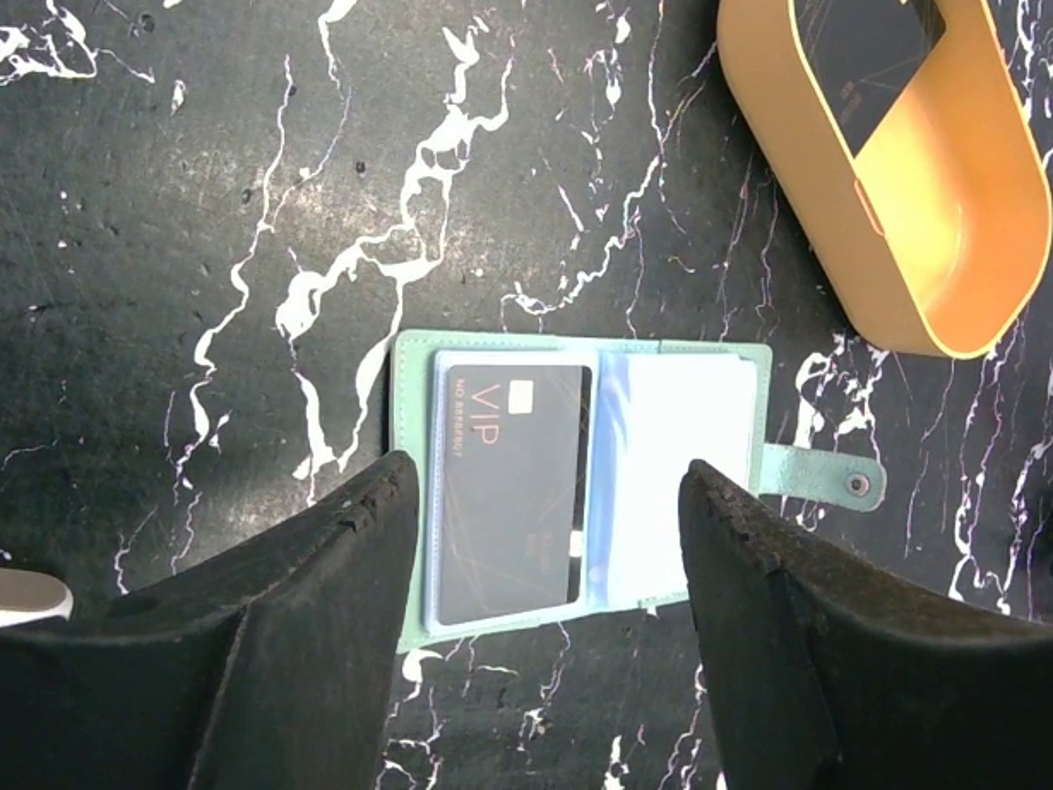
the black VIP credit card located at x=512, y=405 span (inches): 3
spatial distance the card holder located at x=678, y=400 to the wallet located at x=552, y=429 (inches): 2
